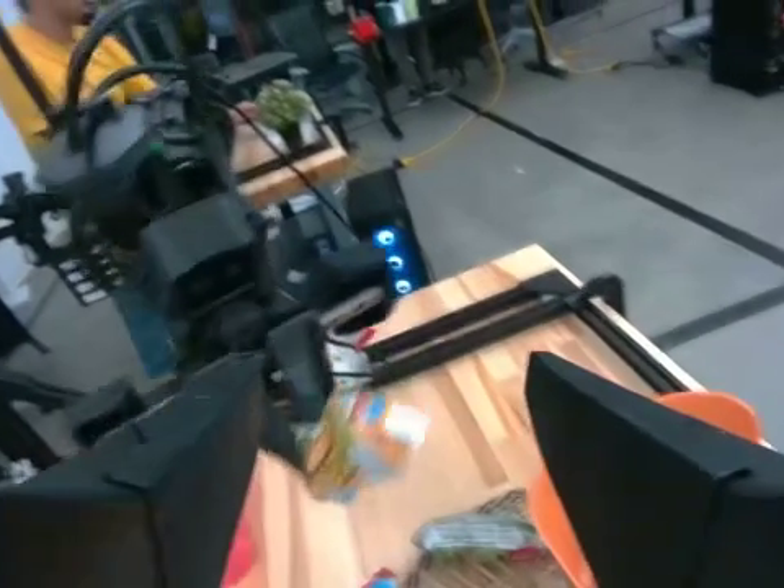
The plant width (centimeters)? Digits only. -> 17.6
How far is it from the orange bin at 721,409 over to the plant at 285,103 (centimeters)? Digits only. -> 158.4
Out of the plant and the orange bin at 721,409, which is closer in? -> orange bin
